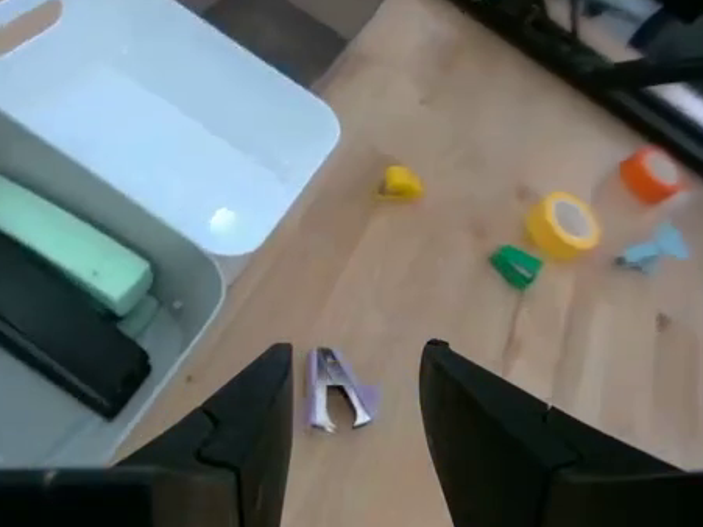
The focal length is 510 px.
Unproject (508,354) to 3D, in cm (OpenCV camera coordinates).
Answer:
(11.9, 7.0, 39.7)

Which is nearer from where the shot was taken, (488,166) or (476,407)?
(476,407)

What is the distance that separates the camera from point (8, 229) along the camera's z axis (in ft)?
0.778

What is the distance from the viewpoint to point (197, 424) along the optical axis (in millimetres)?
68

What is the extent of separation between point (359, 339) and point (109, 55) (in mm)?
268

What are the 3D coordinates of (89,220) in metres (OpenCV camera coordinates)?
(-0.142, -0.023, 0.261)

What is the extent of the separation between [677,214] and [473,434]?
2.008ft

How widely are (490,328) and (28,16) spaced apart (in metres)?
0.375

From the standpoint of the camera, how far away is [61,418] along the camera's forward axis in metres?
0.249

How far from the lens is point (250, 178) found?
1.211ft

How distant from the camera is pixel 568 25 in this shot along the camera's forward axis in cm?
65.4

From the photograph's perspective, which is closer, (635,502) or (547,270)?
(635,502)

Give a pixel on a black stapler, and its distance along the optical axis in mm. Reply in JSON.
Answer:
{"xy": [0, 290], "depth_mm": 218}

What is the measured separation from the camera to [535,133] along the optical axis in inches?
21.59

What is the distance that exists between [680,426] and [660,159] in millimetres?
291

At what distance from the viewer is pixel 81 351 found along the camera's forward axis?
8.99 inches

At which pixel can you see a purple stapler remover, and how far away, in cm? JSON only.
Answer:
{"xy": [343, 382], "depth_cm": 31.1}

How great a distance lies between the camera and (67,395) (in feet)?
0.836

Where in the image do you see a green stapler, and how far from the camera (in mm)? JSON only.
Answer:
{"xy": [53, 242], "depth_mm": 240}

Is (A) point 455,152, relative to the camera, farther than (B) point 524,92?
No
